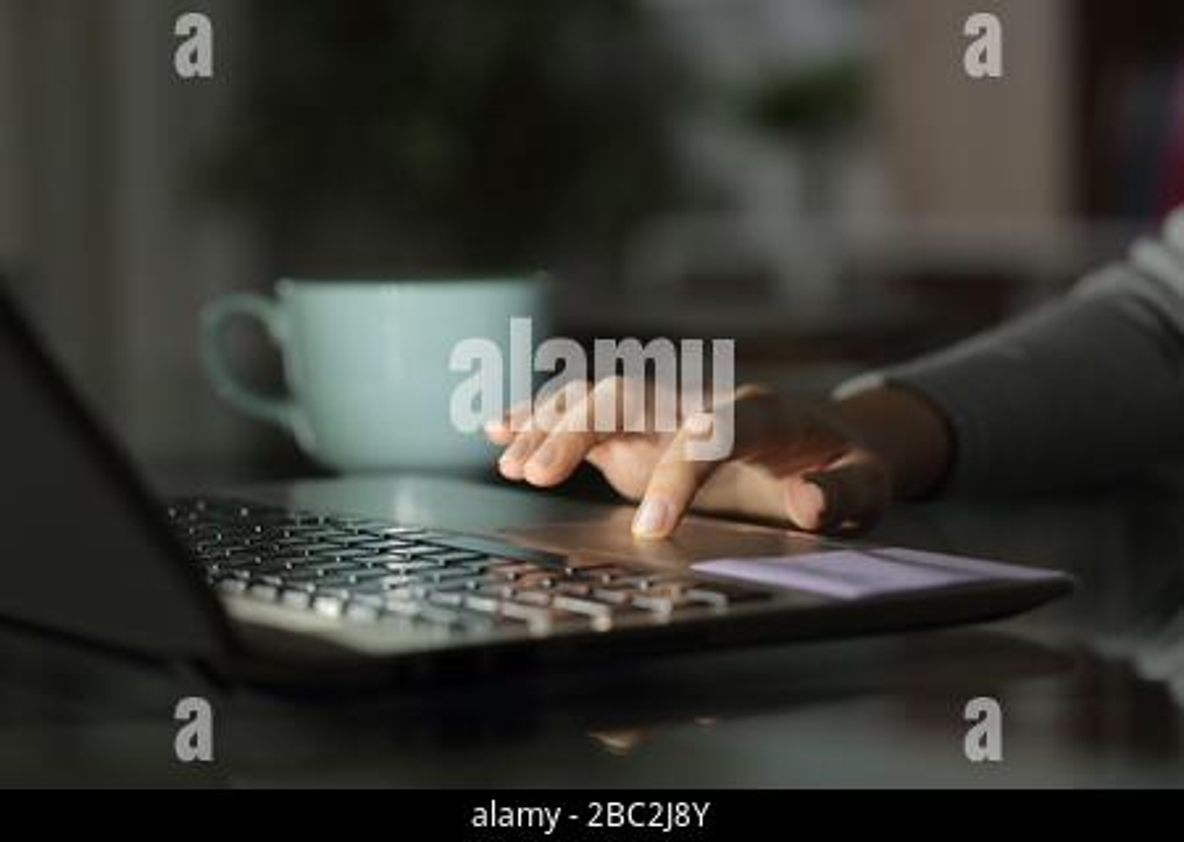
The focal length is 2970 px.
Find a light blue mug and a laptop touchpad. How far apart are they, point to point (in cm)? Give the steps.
Light blue mug: pixel (372, 364), depth ~ 136.7 cm
Laptop touchpad: pixel (669, 548), depth ~ 104.5 cm
Offset across the image ~ 14.7 cm
Depth offset = 136.7 - 104.5 = 32.2 cm
Distance = sqrt(offset across the image**2 + depth offset**2) = sqrt(14.7**2 + 32.2**2) = 35.4 cm
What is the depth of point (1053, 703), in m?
0.938
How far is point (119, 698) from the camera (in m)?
0.932
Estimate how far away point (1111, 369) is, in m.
1.443
